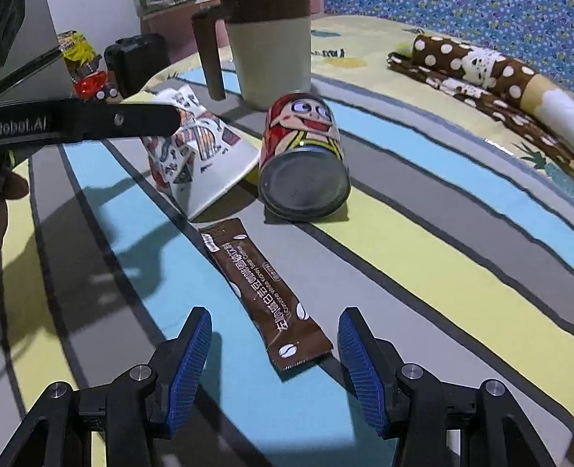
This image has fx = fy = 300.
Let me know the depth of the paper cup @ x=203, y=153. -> 0.167 m
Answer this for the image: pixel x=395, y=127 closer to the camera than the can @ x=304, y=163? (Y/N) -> N
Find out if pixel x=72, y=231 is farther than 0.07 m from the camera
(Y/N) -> Y
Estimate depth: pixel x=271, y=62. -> 0.241 m
